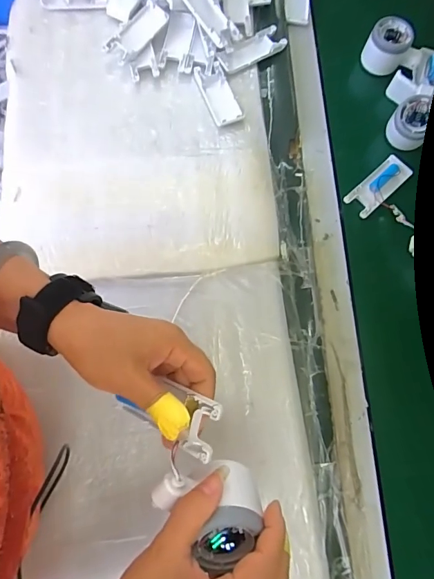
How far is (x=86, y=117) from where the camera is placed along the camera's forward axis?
0.561 metres

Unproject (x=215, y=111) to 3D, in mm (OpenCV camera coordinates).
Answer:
(-1, -255, 575)

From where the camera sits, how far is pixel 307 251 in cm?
53.0

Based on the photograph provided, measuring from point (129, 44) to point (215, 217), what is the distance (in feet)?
0.968

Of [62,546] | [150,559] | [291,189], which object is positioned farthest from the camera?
[291,189]

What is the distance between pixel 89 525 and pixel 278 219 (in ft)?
1.380

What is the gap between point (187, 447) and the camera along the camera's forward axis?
0.934ft

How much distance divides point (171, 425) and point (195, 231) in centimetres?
29.6

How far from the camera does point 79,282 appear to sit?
308 millimetres

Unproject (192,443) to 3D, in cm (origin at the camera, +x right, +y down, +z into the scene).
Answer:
(-1.7, 10.9, 28.2)

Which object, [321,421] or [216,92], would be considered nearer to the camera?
[321,421]

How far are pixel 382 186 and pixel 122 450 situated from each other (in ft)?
1.576

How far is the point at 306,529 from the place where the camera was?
0.427 meters

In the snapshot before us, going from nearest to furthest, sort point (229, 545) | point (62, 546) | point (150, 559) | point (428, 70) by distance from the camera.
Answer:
point (150, 559) < point (229, 545) < point (62, 546) < point (428, 70)

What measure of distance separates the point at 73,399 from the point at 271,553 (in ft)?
0.950

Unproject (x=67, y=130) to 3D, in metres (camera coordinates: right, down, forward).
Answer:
(-0.205, -0.218, 0.550)

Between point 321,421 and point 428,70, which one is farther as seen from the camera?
point 428,70

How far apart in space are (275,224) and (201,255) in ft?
0.348

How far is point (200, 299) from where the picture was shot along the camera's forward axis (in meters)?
0.501

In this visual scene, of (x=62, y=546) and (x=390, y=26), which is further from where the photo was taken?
(x=390, y=26)

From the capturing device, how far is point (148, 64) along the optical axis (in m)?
0.583

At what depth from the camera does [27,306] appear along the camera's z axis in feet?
0.904

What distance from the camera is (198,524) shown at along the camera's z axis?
0.257 meters
